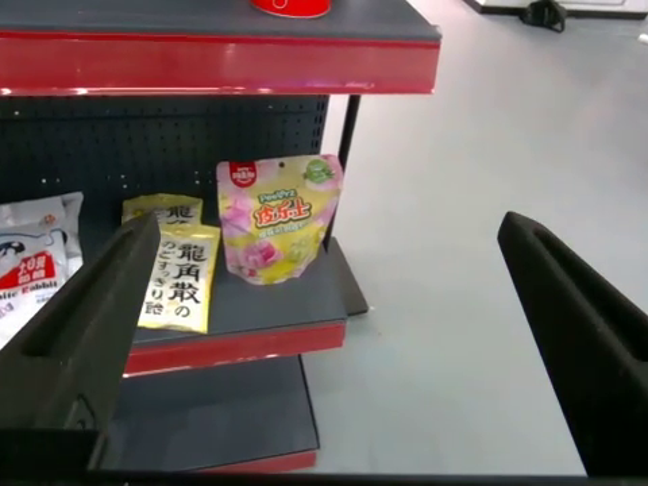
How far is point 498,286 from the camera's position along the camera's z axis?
60.41 inches

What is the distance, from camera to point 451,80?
2513mm

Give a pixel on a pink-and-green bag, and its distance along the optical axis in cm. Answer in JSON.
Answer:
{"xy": [277, 215], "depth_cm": 61.8}

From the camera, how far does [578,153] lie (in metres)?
2.208

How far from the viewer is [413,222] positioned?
169.1cm

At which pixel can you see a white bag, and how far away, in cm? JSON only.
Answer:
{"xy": [11, 263], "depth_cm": 59.2}

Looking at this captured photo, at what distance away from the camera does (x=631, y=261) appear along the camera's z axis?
1.754 metres

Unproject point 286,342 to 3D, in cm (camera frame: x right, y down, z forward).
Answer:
(-5.6, 14.8, 65.8)

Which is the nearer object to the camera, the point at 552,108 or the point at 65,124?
the point at 65,124

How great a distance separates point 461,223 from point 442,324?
0.501 meters

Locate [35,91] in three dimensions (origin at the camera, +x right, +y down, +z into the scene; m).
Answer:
(-0.195, -0.103, 0.287)

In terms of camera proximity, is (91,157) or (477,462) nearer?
(91,157)

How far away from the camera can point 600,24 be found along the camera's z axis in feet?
11.477

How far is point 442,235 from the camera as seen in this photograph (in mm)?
1665

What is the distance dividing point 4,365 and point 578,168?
2422 mm

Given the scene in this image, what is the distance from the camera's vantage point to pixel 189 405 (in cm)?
94.2

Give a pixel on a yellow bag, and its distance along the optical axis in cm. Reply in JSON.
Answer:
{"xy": [180, 270], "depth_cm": 65.7}

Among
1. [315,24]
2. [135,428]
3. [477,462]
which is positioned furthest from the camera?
[477,462]

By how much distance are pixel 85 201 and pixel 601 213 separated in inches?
77.04

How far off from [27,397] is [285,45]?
0.309m
